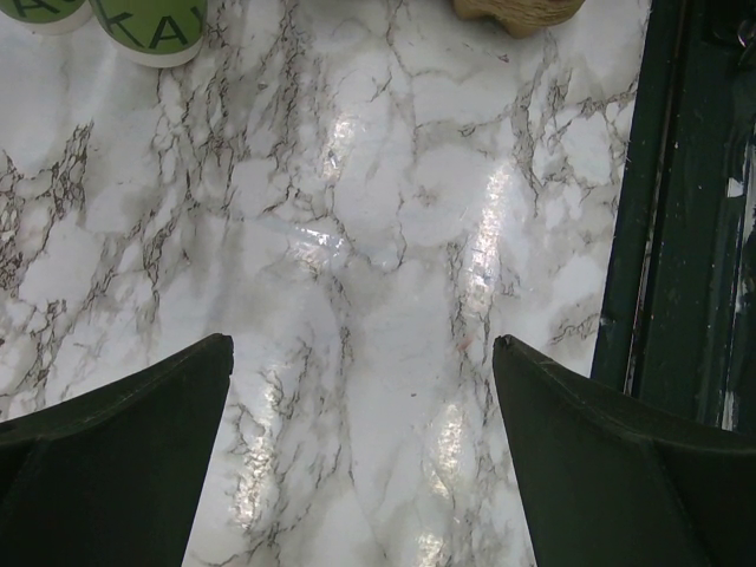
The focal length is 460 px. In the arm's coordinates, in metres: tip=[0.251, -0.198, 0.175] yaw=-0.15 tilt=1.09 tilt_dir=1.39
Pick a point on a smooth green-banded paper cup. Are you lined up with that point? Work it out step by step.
Smooth green-banded paper cup: at (156, 32)
Where the gripper would land if lowered vertically: (355, 369)
Offset right in the image: about -0.124 m
Offset up in the image: about 0.198 m
Image right, in the arm's axes = (cos(yaw), sin(yaw)) = (cos(-0.15), sin(-0.15)) = (0.989, -0.149)
Image up, in the arm's axes = (-sin(yaw), cos(yaw)) = (0.149, 0.989)
Move = offset right * image right + offset up * image up = -0.124 * (0.989, -0.149) + 0.198 * (0.149, 0.989) = (-0.093, 0.214) m
Goal = tip + move = (0.251, -0.198) + (-0.093, 0.214) = (0.158, 0.016) m
Distance to move = sqrt((-0.093)^2 + 0.214^2) = 0.233 m
Lined up (within 0.02 m)? 0.233 >= 0.02, so no
